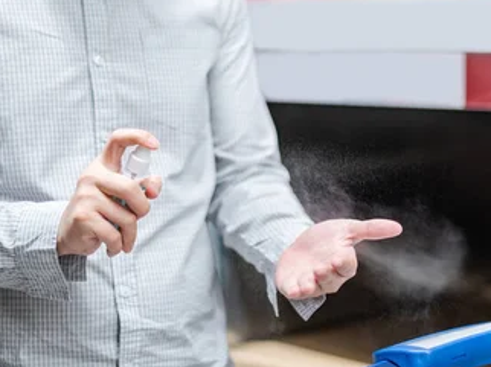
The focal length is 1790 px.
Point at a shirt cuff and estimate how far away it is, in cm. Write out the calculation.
Location: (275, 253)
Endpoints: (279, 221), (301, 317)
Size in the image = √((301 - 279)² + (317 - 221)²) = 98 px
Real size ≈ 12.0 cm
Distance from the camera = focal length × real size / size in the image = 1790 × 12.0 / 98 = 219.2 cm
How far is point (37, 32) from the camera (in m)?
2.130
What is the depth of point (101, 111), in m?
2.147
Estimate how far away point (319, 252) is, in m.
2.076
